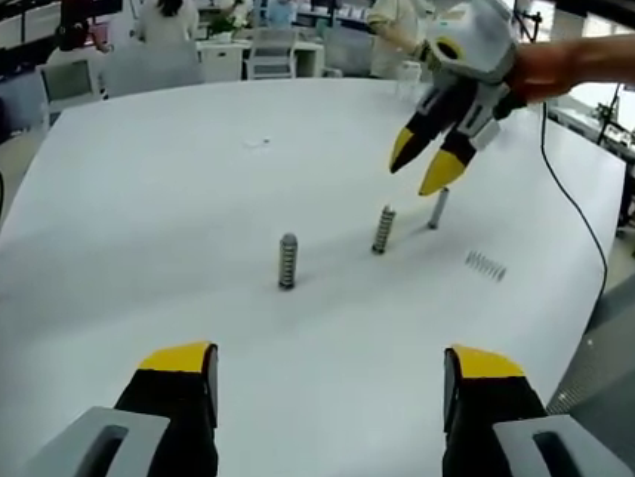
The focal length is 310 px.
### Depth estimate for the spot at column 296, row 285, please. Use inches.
12

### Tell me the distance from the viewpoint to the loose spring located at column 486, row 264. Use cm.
35

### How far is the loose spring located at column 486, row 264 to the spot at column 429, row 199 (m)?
0.16

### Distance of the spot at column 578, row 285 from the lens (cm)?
32

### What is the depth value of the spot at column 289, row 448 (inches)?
7

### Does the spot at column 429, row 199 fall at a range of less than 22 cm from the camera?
nope

